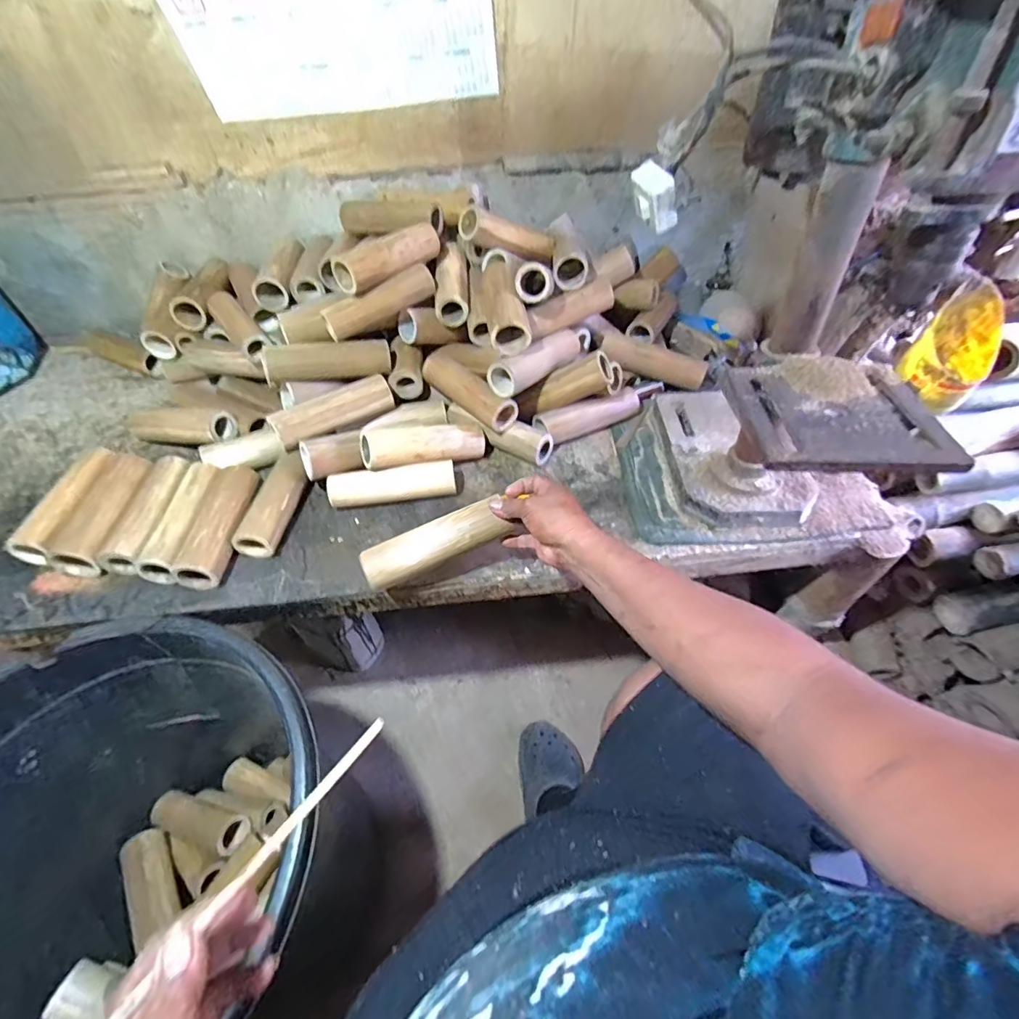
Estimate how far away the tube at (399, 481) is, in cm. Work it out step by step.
Edges: (327, 493), (455, 478)
Real size ≈ 18.9 cm
Size in pixels = √((455 - 327)² + (493 - 478)²) = 129 px
Focal length ≈ 490 px
Distance = focal length · real size / size in pixels = 490 · 18.9 / 129 = 71.8 cm
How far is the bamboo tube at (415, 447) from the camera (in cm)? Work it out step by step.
Edges: (361, 451), (485, 438)
Real size ≈ 18.5 cm
Size in pixels = √((485 - 361)² + (451 - 438)²) = 125 px
Distance = focal length · real size / size in pixels = 490 · 18.5 / 125 = 72.5 cm
